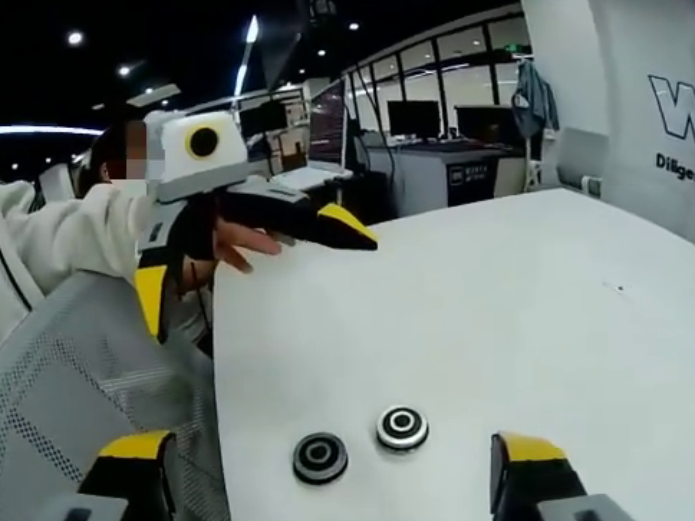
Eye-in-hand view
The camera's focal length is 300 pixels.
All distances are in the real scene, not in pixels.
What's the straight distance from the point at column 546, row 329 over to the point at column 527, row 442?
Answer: 287 millimeters
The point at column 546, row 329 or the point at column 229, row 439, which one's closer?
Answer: The point at column 229, row 439
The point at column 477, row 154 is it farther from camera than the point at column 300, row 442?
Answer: Yes
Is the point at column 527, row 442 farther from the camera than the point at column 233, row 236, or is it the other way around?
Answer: The point at column 233, row 236
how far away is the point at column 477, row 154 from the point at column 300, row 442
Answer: 2273 millimeters
